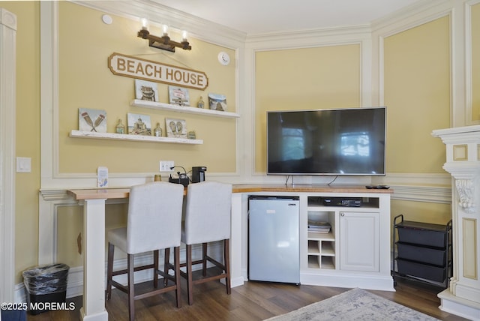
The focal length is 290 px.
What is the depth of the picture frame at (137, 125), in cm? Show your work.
Opposite edges: (127, 124), (151, 124)
Real size ≈ 24.7 cm
Size in the image = 151 - 127 = 24 px
Depth = focal length * real size / size in the image = 290 * 24.7 / 24 = 298.5 cm
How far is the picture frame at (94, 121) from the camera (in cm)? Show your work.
Opposite edges: (78, 120), (106, 120)
Real size ≈ 26.6 cm
Size in the image = 106 - 78 = 28 px
Depth = focal length * real size / size in the image = 290 * 26.6 / 28 = 275.5 cm
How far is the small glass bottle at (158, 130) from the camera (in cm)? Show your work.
Opposite edges: (158, 122), (158, 136)
Real size ≈ 15.4 cm
Size in the image = 136 - 122 = 14 px
Depth = focal length * real size / size in the image = 290 * 15.4 / 14 = 319.0 cm
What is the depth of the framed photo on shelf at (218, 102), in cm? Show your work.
Opposite edges: (208, 102), (226, 102)
Real size ≈ 22.2 cm
Size in the image = 226 - 208 = 18 px
Depth = focal length * real size / size in the image = 290 * 22.2 / 18 = 357.7 cm
